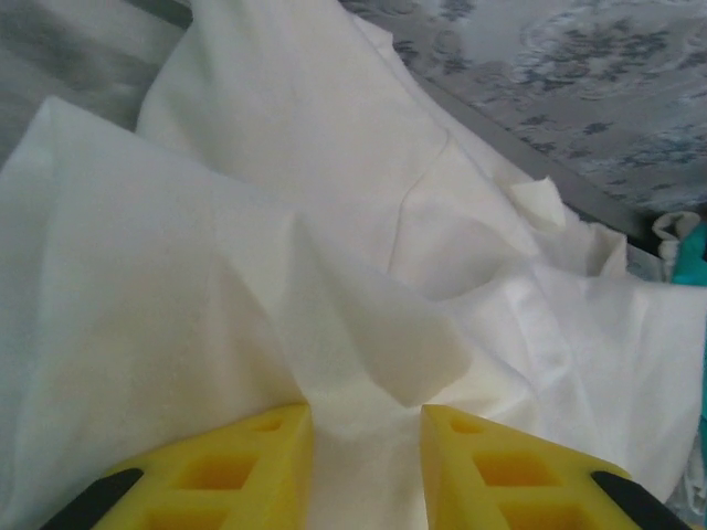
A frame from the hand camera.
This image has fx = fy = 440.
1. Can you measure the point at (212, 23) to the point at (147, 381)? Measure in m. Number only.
0.072
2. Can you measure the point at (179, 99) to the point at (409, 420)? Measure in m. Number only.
0.085
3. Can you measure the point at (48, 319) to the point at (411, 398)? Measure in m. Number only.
0.071
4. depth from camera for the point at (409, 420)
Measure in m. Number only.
0.098
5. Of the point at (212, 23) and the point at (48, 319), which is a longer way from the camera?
point at (212, 23)
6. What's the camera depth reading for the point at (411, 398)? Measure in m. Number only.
0.098
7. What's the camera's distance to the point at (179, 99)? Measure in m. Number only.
0.088
